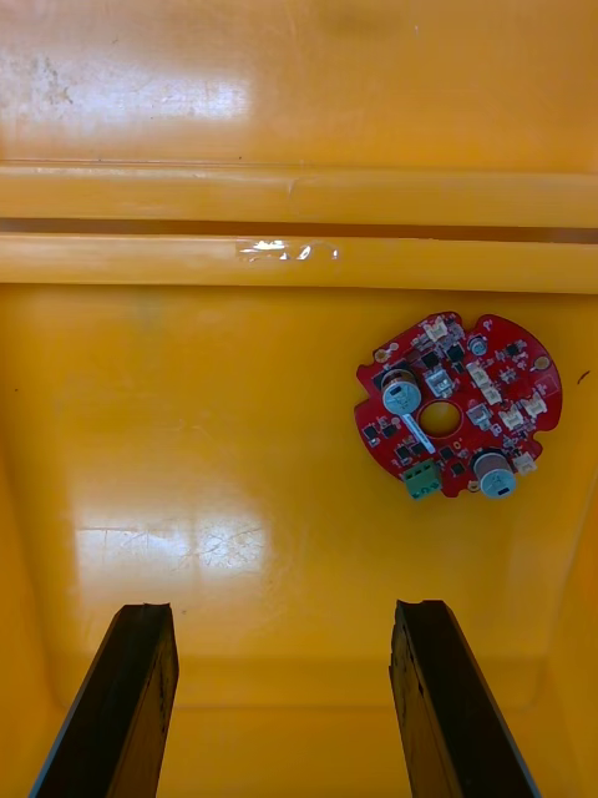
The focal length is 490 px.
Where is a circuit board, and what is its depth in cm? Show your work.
Position in the image: (501, 387)
Opposite edges: (357, 406), (561, 403)
Size in pixels = sqrt((561 - 357)^2 + (406 - 403)^2) = 204 px
Physical size: about 9.1 cm
Depth = focal length * physical size / size in pixels = 490 * 9.1 / 204 = 21.9 cm
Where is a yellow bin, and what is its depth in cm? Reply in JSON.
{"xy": [196, 258], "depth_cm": 14.9}
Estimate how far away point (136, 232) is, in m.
0.149
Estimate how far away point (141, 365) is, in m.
0.228
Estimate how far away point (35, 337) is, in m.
0.224
